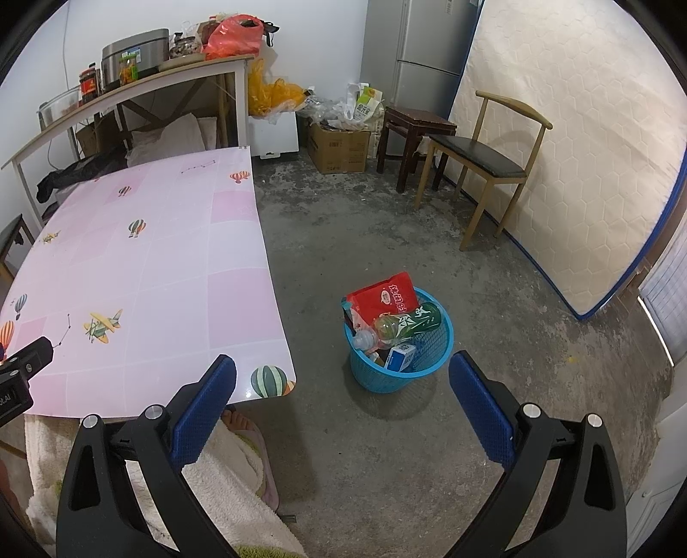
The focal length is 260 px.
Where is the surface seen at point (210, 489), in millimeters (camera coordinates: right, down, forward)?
(-126, 200, 175)

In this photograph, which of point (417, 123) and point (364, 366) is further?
point (417, 123)

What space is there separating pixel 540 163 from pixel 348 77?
1.645 m

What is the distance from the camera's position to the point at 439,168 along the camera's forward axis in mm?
1402

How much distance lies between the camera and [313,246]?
40.90 inches

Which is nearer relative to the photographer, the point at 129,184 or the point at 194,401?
the point at 194,401

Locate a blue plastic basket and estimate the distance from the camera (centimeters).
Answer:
(429, 368), 50.7 centimeters

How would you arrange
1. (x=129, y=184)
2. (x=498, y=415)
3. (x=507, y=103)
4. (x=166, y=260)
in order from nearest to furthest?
(x=498, y=415) → (x=166, y=260) → (x=129, y=184) → (x=507, y=103)

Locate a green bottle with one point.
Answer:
(408, 323)

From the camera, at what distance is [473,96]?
1.196m

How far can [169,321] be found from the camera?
0.760 feet

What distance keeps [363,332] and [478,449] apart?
0.492 meters

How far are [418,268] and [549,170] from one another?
86.5cm

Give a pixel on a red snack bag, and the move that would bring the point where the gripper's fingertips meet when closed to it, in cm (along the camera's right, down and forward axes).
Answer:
(384, 295), offset (10.1, -0.8, 47.9)

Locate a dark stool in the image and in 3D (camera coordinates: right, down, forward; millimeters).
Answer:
[411, 133], at (365, -763, 1152)

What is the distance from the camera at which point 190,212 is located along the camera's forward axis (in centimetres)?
36.2

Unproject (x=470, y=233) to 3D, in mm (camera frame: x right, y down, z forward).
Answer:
(566, -220, 1037)

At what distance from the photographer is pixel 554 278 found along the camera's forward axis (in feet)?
3.286

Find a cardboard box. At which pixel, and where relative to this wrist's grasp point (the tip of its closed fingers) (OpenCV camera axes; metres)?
[338,145], offset (-0.006, -0.828, 1.244)

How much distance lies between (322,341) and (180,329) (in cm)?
55.8

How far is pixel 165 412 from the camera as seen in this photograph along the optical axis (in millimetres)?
63

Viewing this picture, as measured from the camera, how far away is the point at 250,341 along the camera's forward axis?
23.0 cm

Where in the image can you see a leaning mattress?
(579, 150)
